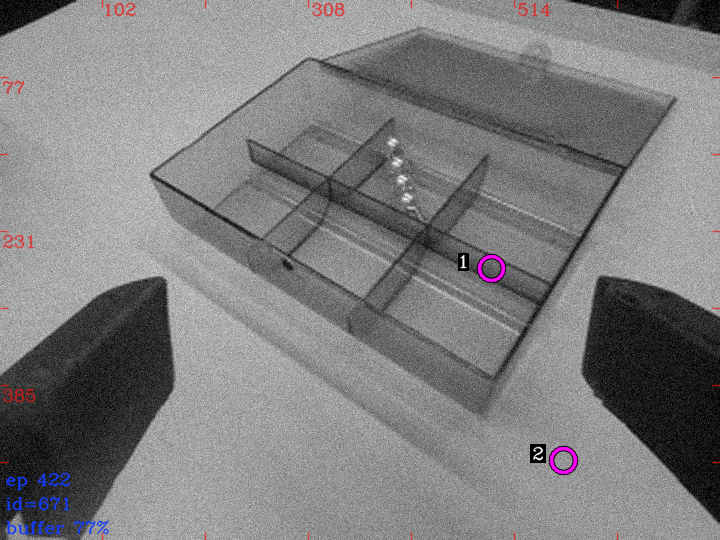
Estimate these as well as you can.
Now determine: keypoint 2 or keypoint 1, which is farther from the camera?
keypoint 1
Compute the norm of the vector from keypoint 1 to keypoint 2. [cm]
approx. 8.1 cm
